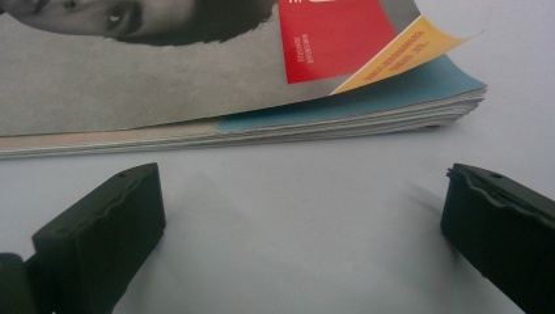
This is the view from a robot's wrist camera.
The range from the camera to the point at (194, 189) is 10 centimetres.
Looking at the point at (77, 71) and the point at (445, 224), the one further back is the point at (77, 71).
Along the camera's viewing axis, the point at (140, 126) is 11 centimetres out.
